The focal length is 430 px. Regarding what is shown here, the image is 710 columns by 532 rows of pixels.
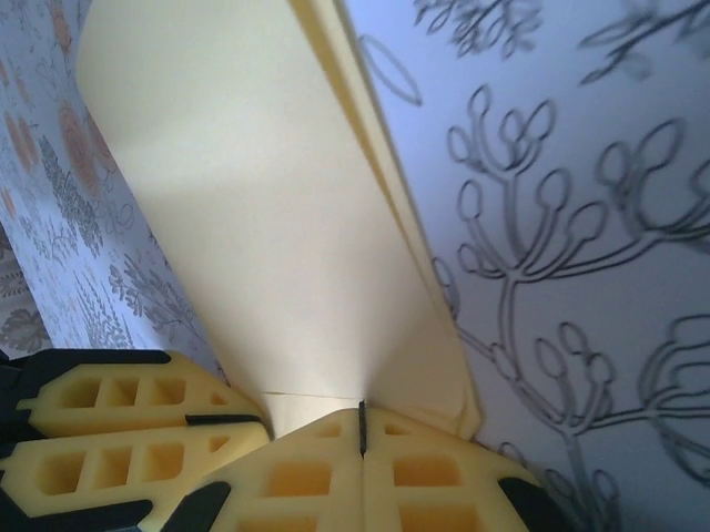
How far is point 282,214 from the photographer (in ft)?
0.291

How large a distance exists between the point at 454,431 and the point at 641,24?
0.210ft

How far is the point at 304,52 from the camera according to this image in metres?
0.070

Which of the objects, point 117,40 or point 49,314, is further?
point 49,314

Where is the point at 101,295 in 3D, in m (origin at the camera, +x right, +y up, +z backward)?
(-0.154, -0.018, -0.258)

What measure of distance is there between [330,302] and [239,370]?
61 mm

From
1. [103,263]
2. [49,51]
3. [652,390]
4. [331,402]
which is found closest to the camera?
[652,390]

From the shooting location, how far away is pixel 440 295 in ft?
0.224

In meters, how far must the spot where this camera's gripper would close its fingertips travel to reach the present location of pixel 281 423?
0.042

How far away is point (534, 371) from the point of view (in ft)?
0.199

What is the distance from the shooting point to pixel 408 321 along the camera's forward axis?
75 millimetres

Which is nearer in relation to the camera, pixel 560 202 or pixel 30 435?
pixel 560 202

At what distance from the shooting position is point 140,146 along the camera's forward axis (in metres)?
0.127

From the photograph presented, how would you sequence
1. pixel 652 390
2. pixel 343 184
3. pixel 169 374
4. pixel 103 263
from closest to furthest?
pixel 652 390 < pixel 343 184 < pixel 169 374 < pixel 103 263

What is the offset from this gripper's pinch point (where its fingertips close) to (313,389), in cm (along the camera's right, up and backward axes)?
(-1.2, 0.5, -1.3)

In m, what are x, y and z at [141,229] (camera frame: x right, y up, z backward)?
(-0.082, 0.014, -0.163)

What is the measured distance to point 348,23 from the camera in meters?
0.063

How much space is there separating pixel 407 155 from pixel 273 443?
53 millimetres

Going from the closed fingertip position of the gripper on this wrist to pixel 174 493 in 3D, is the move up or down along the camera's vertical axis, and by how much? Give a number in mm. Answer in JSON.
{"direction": "down", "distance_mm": 21}

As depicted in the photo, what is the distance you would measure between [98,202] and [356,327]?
0.538ft

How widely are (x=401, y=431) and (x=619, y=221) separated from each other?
53 millimetres

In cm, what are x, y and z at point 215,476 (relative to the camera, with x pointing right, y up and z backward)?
(-2.1, -3.1, -6.4)

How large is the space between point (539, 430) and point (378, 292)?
0.033m

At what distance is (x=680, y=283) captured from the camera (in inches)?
1.75

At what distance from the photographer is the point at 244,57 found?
0.080 metres

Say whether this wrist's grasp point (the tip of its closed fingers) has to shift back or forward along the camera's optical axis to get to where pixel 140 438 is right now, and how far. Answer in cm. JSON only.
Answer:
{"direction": "forward", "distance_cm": 2.3}

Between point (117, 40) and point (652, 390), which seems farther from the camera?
point (117, 40)
